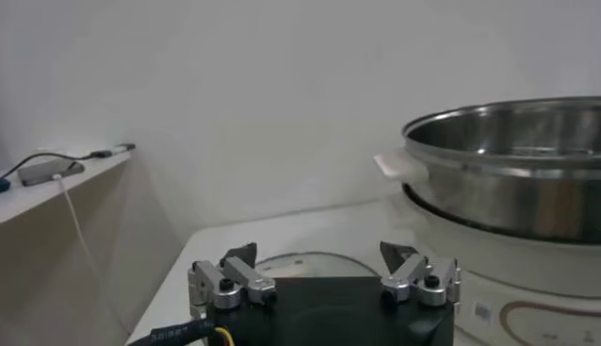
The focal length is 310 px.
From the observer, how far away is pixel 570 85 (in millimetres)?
661

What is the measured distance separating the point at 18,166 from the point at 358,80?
67.1cm

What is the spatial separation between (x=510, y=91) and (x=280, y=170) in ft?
1.73

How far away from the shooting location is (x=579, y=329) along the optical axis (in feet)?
0.87

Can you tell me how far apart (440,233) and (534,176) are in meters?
0.11

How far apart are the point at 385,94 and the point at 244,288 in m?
0.59

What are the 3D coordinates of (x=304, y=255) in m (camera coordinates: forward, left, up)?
(0.554, -0.008, -0.148)

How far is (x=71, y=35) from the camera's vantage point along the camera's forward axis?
24.33 inches

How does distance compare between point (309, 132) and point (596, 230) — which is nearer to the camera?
point (596, 230)

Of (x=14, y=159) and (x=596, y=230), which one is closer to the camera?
(x=596, y=230)

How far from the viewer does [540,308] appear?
10.84 inches

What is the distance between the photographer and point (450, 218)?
30.8 cm

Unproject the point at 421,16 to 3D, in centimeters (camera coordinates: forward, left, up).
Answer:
(61.9, -24.1, 31.1)

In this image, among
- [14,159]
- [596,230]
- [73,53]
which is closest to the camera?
[596,230]

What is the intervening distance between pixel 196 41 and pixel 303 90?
0.779 ft

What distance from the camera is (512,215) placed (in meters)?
0.26

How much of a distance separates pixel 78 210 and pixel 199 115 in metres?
0.38

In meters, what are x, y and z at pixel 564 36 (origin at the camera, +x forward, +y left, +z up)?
(0.631, -0.537, 0.277)

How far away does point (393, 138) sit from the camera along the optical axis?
0.69 meters

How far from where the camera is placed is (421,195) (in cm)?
34.7

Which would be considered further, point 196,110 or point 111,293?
point 111,293

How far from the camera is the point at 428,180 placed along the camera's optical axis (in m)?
0.33

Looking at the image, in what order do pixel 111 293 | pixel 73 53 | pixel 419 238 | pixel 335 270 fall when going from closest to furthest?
pixel 419 238 → pixel 335 270 → pixel 73 53 → pixel 111 293
